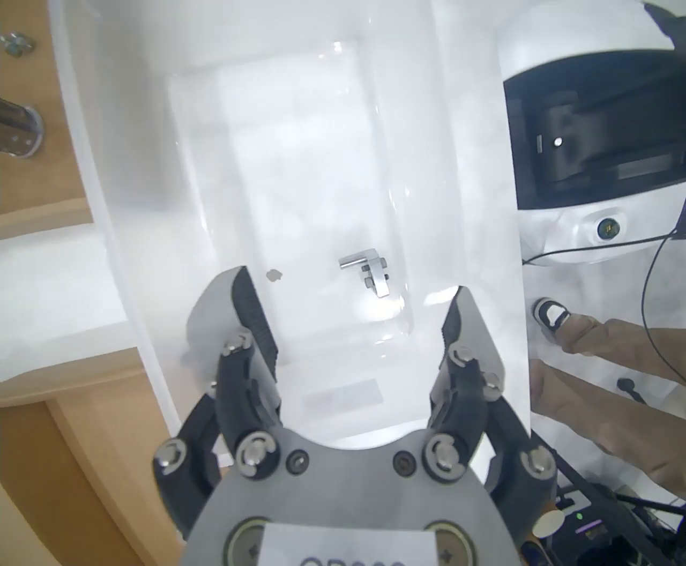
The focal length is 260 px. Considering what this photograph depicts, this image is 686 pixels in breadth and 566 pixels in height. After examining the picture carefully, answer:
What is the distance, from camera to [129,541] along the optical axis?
0.890 feet

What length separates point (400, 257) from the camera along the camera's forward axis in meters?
0.243

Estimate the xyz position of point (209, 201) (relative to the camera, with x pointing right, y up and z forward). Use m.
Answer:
(-0.115, 0.073, 0.219)

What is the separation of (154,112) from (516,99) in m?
0.746

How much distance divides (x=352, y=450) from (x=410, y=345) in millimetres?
209

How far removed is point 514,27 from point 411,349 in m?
0.744

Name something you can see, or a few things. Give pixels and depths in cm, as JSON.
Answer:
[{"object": "pale sticker", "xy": [343, 394], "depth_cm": 26.0}, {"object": "small metal bracket", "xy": [377, 270], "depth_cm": 23.1}]

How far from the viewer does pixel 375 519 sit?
51 mm

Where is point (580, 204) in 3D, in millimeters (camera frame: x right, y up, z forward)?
(512, 173, 518)

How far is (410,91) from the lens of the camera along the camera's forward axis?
0.218 meters

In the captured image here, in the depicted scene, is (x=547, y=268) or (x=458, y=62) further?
(x=547, y=268)

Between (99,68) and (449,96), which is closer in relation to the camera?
(99,68)

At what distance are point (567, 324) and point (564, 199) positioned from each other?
0.556 metres

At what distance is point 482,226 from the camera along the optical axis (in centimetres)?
24.5

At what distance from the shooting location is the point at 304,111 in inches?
8.43

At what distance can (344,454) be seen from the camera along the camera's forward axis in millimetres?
61

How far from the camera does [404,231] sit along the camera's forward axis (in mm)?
239

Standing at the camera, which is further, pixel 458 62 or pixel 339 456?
pixel 458 62
